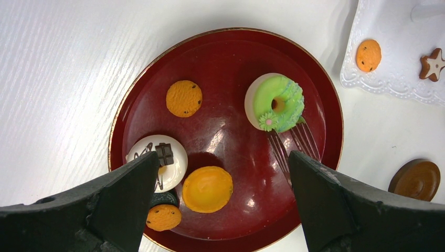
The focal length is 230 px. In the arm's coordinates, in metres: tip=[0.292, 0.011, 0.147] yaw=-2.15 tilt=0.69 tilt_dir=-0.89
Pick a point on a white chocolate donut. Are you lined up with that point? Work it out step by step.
White chocolate donut: at (169, 154)
Going straight down, the gripper lands at: (196, 117)
Error right in the picture ≈ -0.034 m
Error up in the picture ≈ -0.033 m
Picture right, in the arm's axes = (cos(yaw), sin(yaw)) = (cos(-2.15), sin(-2.15)) = (-0.547, -0.837)
Picture up, in the arm's axes = (-sin(yaw), cos(yaw)) = (0.837, -0.547)
Move = error right × picture right + error up × picture up = -0.034 × (-0.547, -0.837) + (-0.033) × (0.837, -0.547) = (-0.009, 0.047) m
Target = tip + move = (0.292, 0.011) + (-0.009, 0.047) = (0.283, 0.058) m
Length of the move = √((-0.009)² + 0.047²) = 0.048 m
Lined up (within 0.02 m)? 0.048 ≥ 0.02, so no
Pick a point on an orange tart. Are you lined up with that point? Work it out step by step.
Orange tart: at (207, 189)
Going straight down, the gripper lands at: (196, 117)
Error right in the picture ≈ 0.006 m
Error up in the picture ≈ -0.084 m
Picture right, in the arm's axes = (cos(yaw), sin(yaw)) = (cos(-2.15), sin(-2.15)) = (-0.547, -0.837)
Picture up, in the arm's axes = (-sin(yaw), cos(yaw)) = (0.837, -0.547)
Move = error right × picture right + error up × picture up = 0.006 × (-0.547, -0.837) + (-0.084) × (0.837, -0.547) = (-0.074, 0.041) m
Target = tip + move = (0.292, 0.011) + (-0.074, 0.041) = (0.218, 0.052) m
Length of the move = √((-0.074)² + 0.041²) = 0.085 m
Lined up (within 0.02 m)? 0.085 ≥ 0.02, so no
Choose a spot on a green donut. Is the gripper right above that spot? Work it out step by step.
Green donut: at (275, 102)
Going straight down, the gripper lands at: (196, 117)
Error right in the picture ≈ 0.086 m
Error up in the picture ≈ 0.019 m
Picture right, in the arm's axes = (cos(yaw), sin(yaw)) = (cos(-2.15), sin(-2.15)) = (-0.547, -0.837)
Picture up, in the arm's axes = (-sin(yaw), cos(yaw)) = (0.837, -0.547)
Move = error right × picture right + error up × picture up = 0.086 × (-0.547, -0.837) + 0.019 × (0.837, -0.547) = (-0.031, -0.082) m
Target = tip + move = (0.292, 0.011) + (-0.031, -0.082) = (0.261, -0.071) m
Length of the move = √((-0.031)² + (-0.082)²) = 0.088 m
Lined up (within 0.02 m)? 0.088 ≥ 0.02, so no
